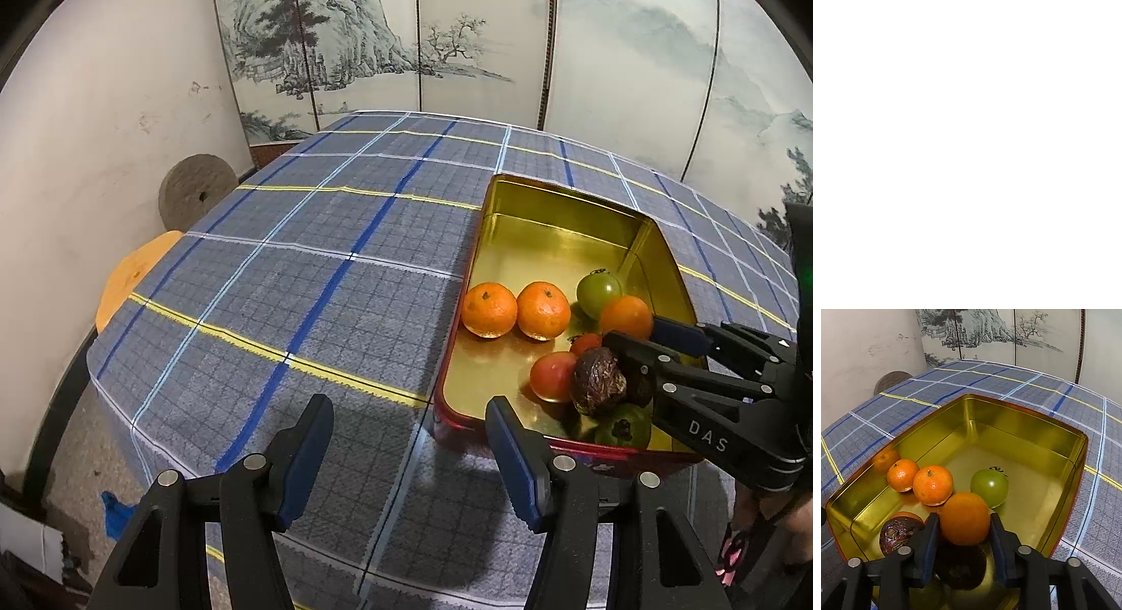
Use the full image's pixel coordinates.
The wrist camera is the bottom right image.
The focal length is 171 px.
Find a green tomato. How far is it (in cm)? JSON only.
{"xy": [989, 487], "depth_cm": 14.2}
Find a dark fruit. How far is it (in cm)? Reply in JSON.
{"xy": [960, 566], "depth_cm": 10.8}
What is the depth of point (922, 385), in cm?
41.3
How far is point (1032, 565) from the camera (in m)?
0.062
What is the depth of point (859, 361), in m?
1.046
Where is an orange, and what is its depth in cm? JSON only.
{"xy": [965, 518], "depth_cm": 9.6}
